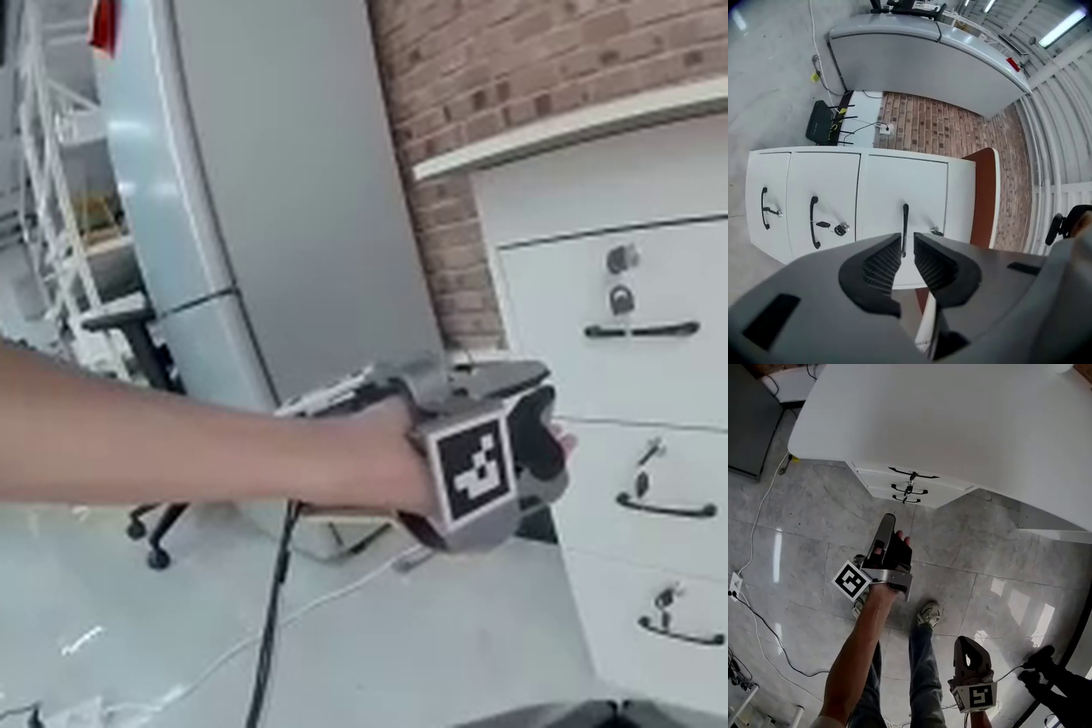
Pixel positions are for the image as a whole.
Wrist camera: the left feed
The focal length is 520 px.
Tell me whether pixel 618,46 is closer to the camera than pixel 580,292.
[a] Yes
[b] No
-> b
From the camera, how far is pixel 341,84?
[a] 262.5 cm
[b] 130.0 cm
-> b
Camera distance of pixel 639,22?
[a] 208.7 cm
[b] 81.7 cm
[c] 130.6 cm
[d] 333.5 cm
-> b
What's the camera's distance to pixel 580,414?
[a] 110.0 cm
[b] 10.6 cm
[c] 23.1 cm
[d] 50.4 cm
-> d
How distant is pixel 341,84 from pixel 248,56?
[a] 6.0 cm
[b] 3.0 cm
[c] 23.8 cm
[d] 11.9 cm
-> c
Distance, pixel 618,46 to pixel 580,292?
[a] 72.3 cm
[b] 137.9 cm
[c] 37.9 cm
-> a
what depth is pixel 248,56 at
[a] 250.2 cm
[b] 535.6 cm
[c] 116.8 cm
[d] 1146.9 cm
-> c
What depth would a depth sensor at the camera report for pixel 584,46?
[a] 92.8 cm
[b] 167.5 cm
-> a
